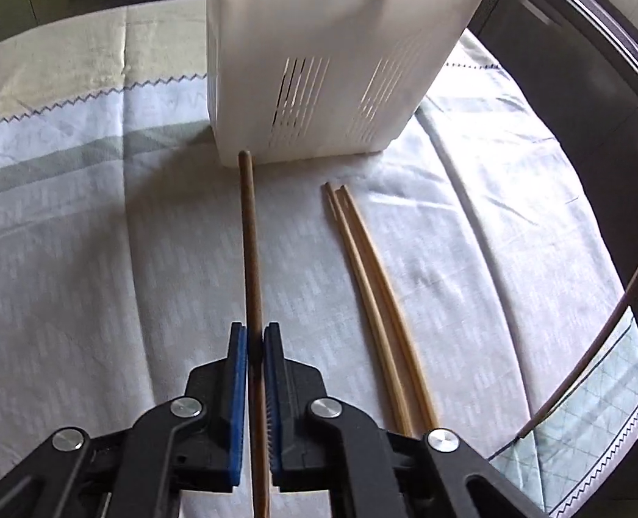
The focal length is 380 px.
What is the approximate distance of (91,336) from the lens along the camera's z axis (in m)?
0.18

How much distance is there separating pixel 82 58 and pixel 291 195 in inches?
9.21

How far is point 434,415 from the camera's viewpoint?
20.9 cm

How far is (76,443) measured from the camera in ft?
0.20

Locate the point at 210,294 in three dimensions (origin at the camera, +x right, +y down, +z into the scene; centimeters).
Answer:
(-6.1, 2.0, 20.7)

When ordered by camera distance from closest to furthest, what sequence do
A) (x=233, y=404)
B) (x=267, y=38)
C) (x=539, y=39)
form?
(x=233, y=404), (x=267, y=38), (x=539, y=39)

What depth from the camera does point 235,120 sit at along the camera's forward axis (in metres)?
0.20

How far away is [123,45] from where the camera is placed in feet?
0.88

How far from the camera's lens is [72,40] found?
0.846ft

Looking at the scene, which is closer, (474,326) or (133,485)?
(133,485)

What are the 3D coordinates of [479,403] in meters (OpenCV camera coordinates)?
(0.111, 0.096, 0.224)

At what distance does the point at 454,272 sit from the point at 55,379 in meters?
0.26

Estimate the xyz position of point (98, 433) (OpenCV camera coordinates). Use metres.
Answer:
(-0.113, 0.097, 0.160)

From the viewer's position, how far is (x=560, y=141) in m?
0.76

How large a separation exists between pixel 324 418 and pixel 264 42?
0.15 m

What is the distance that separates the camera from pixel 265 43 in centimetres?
14.9

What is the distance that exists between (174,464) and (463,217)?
0.875ft

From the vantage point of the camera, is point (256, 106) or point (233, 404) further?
point (256, 106)

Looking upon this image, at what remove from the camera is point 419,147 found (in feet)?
0.97

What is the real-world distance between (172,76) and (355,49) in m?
0.17

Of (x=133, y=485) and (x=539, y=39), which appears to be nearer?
(x=133, y=485)

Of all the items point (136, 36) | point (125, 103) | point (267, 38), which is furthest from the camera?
point (136, 36)

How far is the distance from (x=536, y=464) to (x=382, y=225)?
22.0 cm
